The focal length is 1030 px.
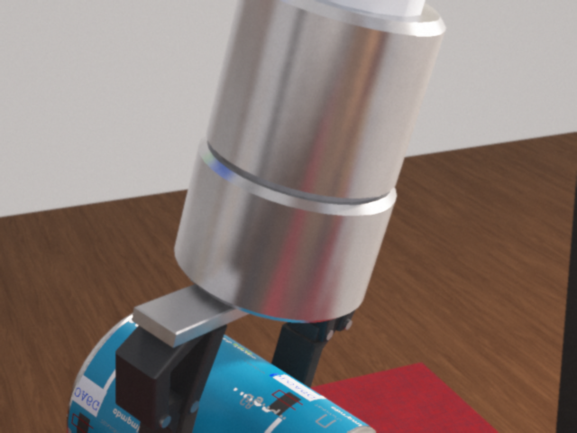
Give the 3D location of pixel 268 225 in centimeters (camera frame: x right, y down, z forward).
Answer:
(-0.7, 0.3, 33.9)

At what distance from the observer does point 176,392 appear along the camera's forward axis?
1.181ft

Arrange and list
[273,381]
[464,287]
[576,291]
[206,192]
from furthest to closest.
[464,287], [576,291], [273,381], [206,192]

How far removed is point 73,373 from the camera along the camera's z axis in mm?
2853

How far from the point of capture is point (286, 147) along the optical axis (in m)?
0.330

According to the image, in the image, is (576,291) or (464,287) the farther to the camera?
(464,287)

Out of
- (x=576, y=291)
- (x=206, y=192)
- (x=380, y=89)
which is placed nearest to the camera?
(x=380, y=89)

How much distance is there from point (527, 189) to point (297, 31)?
3.996 m

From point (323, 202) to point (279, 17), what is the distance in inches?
2.44

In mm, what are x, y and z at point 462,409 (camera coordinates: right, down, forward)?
(178, 197, 1051)

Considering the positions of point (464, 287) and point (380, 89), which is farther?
point (464, 287)

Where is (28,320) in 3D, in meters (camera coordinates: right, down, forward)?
(-0.800, 0.320, 3.170)

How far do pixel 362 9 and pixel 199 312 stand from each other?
113mm

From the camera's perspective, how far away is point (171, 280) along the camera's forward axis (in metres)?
3.425

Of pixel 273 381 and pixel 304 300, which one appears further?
pixel 273 381

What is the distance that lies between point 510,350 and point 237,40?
270.3cm

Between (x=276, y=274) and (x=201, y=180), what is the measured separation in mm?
42

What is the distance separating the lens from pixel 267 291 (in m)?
0.348

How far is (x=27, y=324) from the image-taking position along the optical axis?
3.147 metres

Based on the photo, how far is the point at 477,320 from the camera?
3.102m

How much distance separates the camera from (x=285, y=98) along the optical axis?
0.325 meters

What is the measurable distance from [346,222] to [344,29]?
0.066 m

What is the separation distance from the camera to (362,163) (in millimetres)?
335
